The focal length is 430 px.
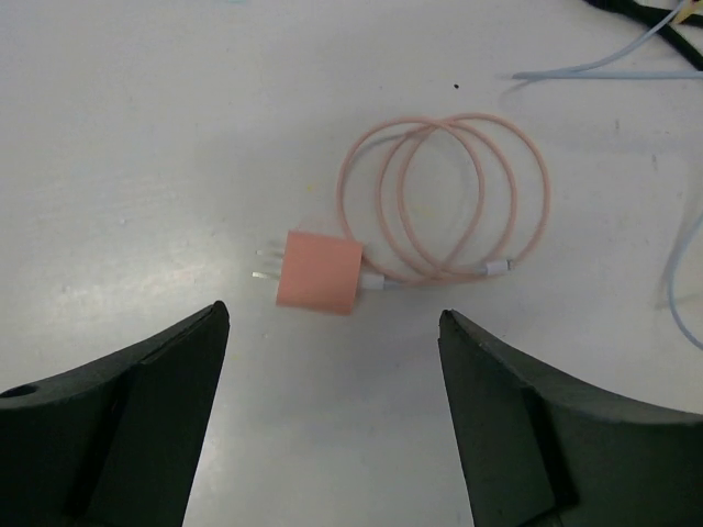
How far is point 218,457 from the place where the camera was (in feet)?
0.81

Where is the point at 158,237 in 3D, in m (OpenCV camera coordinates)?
(-0.110, -0.017, 0.247)

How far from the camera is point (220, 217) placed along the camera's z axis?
0.25 metres

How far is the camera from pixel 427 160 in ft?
0.89

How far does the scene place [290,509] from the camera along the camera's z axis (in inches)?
9.93

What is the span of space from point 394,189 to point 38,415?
23.0 cm

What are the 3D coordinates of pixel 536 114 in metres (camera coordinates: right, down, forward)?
(0.124, -0.101, 0.283)

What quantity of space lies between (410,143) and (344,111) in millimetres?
45

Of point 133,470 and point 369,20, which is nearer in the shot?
point 133,470

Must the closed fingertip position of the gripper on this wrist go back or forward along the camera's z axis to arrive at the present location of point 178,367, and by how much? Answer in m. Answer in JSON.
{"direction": "back", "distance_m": 0.043}

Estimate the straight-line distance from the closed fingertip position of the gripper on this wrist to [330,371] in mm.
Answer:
118

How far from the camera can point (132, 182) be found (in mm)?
246

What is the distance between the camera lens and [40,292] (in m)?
0.24

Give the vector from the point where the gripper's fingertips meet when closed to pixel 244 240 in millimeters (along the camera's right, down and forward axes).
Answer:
(-56, -33, 104)

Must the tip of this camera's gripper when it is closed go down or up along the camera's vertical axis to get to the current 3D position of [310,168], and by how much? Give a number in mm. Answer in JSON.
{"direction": "up", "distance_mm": 77}

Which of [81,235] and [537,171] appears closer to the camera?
[81,235]

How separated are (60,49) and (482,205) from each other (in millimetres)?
266

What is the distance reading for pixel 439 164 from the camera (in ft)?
0.89

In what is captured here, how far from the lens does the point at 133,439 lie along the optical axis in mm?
85

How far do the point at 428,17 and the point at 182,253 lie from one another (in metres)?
0.21

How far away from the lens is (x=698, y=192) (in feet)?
0.98

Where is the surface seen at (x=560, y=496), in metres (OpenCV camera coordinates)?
(0.033, 0.036, 0.066)

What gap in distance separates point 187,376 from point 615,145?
307 millimetres

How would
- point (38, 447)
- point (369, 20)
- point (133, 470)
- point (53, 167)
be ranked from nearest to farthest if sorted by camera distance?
point (38, 447), point (133, 470), point (53, 167), point (369, 20)

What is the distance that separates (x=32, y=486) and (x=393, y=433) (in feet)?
0.74

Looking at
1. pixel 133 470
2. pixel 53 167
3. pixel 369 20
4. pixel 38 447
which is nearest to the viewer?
pixel 38 447
